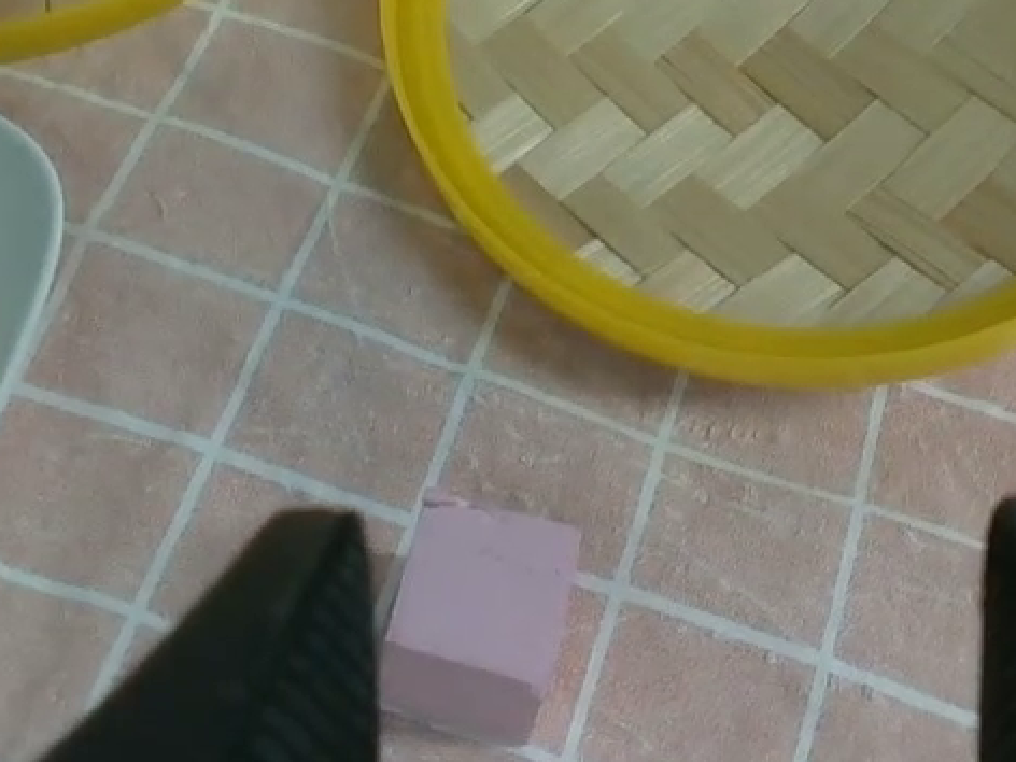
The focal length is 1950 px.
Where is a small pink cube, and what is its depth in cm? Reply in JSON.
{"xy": [472, 642], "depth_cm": 39.2}
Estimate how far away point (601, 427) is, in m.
0.463
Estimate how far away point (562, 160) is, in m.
0.501
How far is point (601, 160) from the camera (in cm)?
50.2
